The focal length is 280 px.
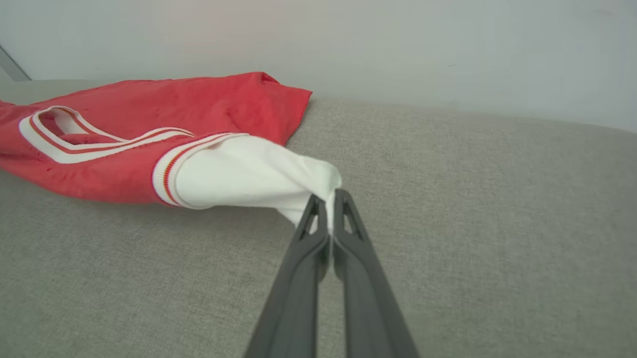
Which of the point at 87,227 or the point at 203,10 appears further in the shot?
the point at 203,10

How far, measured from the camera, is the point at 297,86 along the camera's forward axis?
51.5 cm

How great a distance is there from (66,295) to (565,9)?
1.926ft

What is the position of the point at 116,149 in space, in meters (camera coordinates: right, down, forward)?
(-0.149, -0.022, 0.205)

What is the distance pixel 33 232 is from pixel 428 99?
522 mm

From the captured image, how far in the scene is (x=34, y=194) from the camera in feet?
0.839

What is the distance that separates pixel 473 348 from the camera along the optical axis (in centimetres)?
15.3

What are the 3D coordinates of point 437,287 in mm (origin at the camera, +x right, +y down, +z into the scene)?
(77, 70, 176)

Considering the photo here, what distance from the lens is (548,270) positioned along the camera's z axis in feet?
0.586

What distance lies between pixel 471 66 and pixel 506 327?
0.382m

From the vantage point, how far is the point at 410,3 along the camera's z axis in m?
0.372

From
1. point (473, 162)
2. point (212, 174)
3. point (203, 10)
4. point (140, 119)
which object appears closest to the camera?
point (212, 174)

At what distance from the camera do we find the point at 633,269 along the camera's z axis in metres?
0.175

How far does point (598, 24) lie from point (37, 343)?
64.1cm

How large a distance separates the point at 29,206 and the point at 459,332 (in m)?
0.362

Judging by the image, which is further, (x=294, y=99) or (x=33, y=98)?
(x=33, y=98)

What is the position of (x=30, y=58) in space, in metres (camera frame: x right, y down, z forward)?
(-0.695, -0.293, 0.654)

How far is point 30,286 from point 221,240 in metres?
0.143

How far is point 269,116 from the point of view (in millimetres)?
297

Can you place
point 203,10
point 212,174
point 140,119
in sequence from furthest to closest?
1. point 203,10
2. point 140,119
3. point 212,174

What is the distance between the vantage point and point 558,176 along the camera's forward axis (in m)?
0.233

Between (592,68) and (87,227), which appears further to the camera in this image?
(592,68)

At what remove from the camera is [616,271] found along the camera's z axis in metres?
0.175
